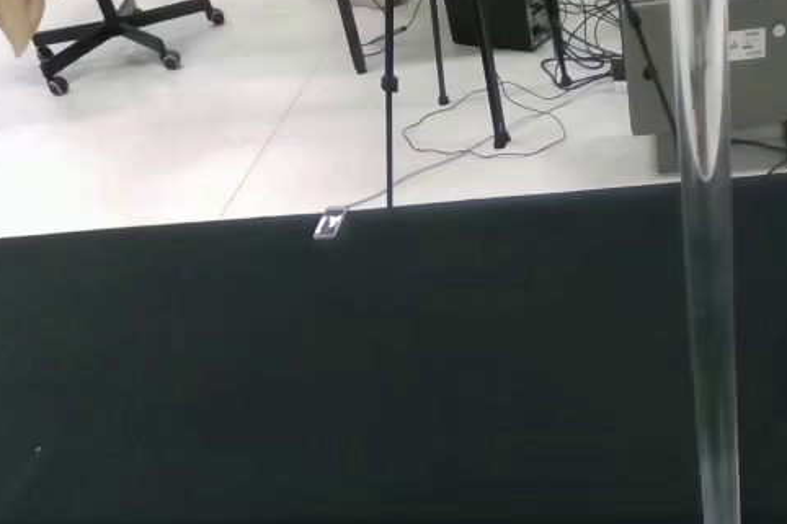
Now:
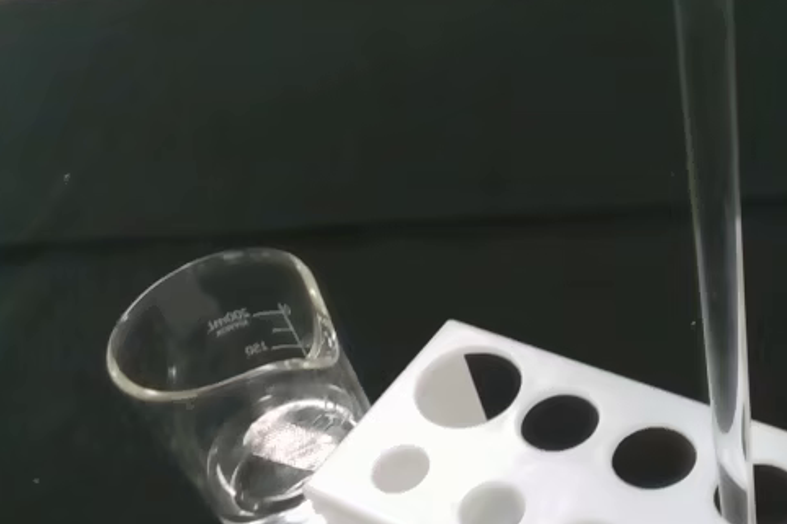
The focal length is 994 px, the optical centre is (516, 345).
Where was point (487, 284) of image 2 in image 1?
out of view
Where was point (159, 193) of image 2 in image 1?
[127, 474]
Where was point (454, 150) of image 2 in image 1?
[408, 443]
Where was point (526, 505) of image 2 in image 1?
out of view
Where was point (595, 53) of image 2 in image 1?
[537, 347]
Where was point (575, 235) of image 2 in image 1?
out of view
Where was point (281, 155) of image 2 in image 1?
[246, 439]
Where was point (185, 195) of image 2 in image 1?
[152, 478]
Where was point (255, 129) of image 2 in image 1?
[222, 409]
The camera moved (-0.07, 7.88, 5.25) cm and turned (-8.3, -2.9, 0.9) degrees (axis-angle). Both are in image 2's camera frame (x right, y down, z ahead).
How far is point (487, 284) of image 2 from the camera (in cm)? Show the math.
In image 1: out of view, so can't triangulate
Depth by eye ≈ 45.4 cm
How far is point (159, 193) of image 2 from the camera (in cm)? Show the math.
In image 1: (127, 474)
Lens distortion: small
Without the rotation = (127, 474) rotated by (8.3, 2.9, -0.9) degrees = (188, 334)
Shift in y = 334 − 193 = 141 px
Pixels from centre = 334 − 345 = -11 px
Depth = (focal length × move down − pixels from centre × move ahead) ÷ shift = (994 × 7.88 − (-11) × 5.25) ÷ 141 = (7832.72 − (-57.75)) ÷ 141 = 7890.47 ÷ 141 = 56.0 cm
